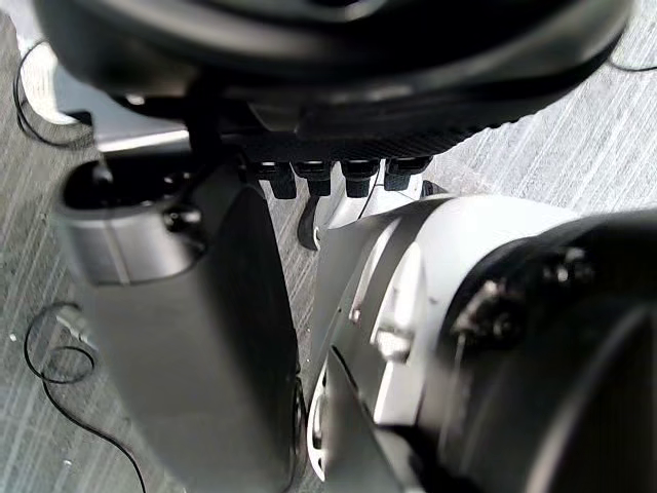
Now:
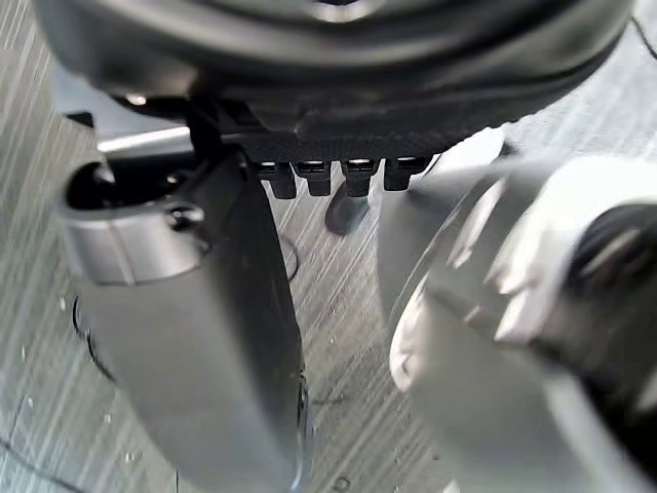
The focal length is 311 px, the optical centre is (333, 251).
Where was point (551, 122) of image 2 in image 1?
[502, 147]
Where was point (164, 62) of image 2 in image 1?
on the gripper
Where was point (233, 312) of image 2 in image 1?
on the gripper
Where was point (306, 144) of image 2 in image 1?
on the gripper
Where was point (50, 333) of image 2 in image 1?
[0, 377]
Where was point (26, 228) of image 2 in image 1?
out of view
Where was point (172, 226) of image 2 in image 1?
on the gripper
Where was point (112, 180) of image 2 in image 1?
on the gripper
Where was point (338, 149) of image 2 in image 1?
on the gripper
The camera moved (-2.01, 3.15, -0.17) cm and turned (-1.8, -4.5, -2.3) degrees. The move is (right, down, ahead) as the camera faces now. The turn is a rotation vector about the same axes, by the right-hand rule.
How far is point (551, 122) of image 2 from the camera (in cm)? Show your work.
In image 1: (502, 147)
Lens distortion: small
Without the rotation = (502, 147) rotated by (1.8, 4.5, 2.3) degrees = (542, 138)
Shift in y = 138 - 122 = 16 px
Pixels from centre = 138 - 251 = -113 px
Depth = (focal length × move down - pixels from centre × move ahead) / shift = (311 × 3.15 - (-113) × (-0.17)) / 16 = (979.65 - 19.21) / 16 = 960.44 / 16 = 60.0 cm
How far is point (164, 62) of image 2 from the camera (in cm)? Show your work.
In image 1: it moves with the camera, so can't triangulate
Depth ≈ 4.4 cm
